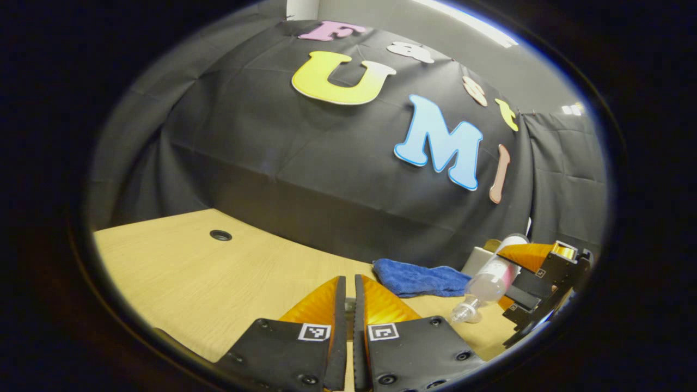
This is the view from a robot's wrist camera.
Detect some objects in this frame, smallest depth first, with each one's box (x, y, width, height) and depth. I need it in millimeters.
blue towel: [373, 259, 98, 39], 378 mm
yellow letter U: [292, 51, 104, 54], 464 mm
white box: [461, 247, 32, 30], 496 mm
blue letter M: [394, 94, 88, 97], 538 mm

